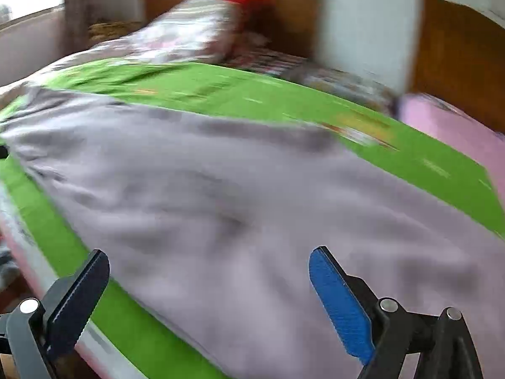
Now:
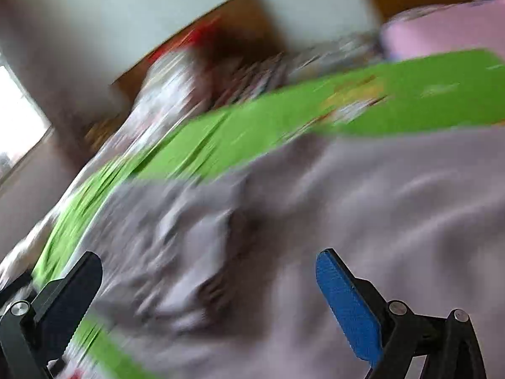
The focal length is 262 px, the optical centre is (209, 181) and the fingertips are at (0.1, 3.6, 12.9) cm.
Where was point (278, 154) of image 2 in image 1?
[292, 133]
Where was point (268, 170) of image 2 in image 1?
[280, 139]
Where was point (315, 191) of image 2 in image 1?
[315, 177]
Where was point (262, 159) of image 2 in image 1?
[275, 129]
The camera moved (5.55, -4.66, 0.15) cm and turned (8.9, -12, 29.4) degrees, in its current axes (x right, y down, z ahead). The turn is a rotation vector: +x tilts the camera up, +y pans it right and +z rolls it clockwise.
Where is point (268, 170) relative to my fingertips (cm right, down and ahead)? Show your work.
Same point in image 1: (280, 139)
Lens distortion: small
Corrected for the turn = (280, 139) rotated by (-8.9, 12, -29.4) degrees = (316, 132)
Parallax in x = 316 − 268 = 48 px
Pixels from centre = 316 − 209 = 107 px
Depth = (focal length × move right − pixels from centre × move ahead) / parallax = (262 × 5.55 − 107 × 0.15) / 48 = (1454.1 − 16.05) / 48 = 1438.05 / 48 = 30.0 cm
Right of the camera = (x − centre x) × depth / focal length = (268 − 209) × 30.0 / 262 = 6.8 cm
Down from the camera = (y − centre y) × depth / focal length = (170 − 181) × 30.0 / 262 = -1.3 cm
Offset = (right, down, depth) − fingertips = (6.8, -1.3, 30.0) − (0.1, 3.6, 12.9) = (6.7, -4.9, 17.1) cm
If I closed now, would that point be between the fingertips? no
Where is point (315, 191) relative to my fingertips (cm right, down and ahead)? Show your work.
Same point in image 1: (315, 177)
Lens distortion: small
Corrected for the turn = (315, 177) rotated by (-8.9, 12, -29.4) degrees = (375, 146)
Parallax in x = 375 − 315 = 60 px
Pixels from centre = 375 − 209 = 166 px
Depth = (focal length × move right − pixels from centre × move ahead) / parallax = (262 × 5.55 − 166 × 0.15) / 60 = (1454.1 − 24.9) / 60 = 1429.2 / 60 = 23.8 cm
Right of the camera ≈ 10.2 cm
Down from the camera ≈ 1.0 cm
Offset = (right, down, depth) − fingertips = (10.2, 1.0, 23.8) − (0.1, 3.6, 12.9) = (10.1, -2.6, 10.9) cm
If I closed now, would that point be between the fingertips? no
